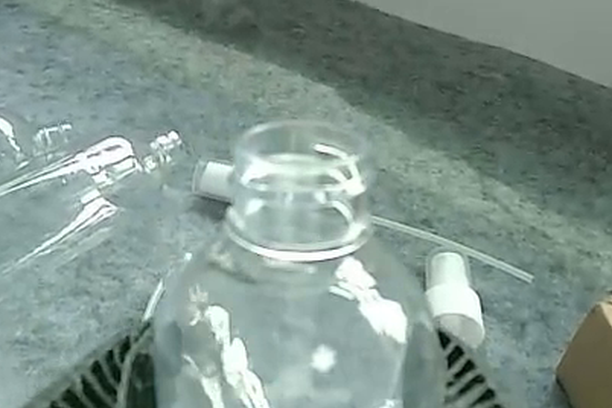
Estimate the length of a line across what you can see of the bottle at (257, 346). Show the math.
Physical size ~ 4.6 cm
Edge pixels: (154, 352), (434, 338)
Apparent size = sqrt((434 - 154)**2 + (352 - 338)**2) = 280 px
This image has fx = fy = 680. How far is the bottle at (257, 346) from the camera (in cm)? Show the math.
Distance = focal length * physical size / apparent size = 680 * 4.6 / 280 = 11.2 cm
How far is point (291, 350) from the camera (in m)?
0.105
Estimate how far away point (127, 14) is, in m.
0.444
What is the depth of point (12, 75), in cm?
37.7
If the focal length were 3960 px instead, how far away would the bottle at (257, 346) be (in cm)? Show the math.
Distance = focal length * physical size / apparent size = 3960 * 4.6 / 280 = 65.1 cm
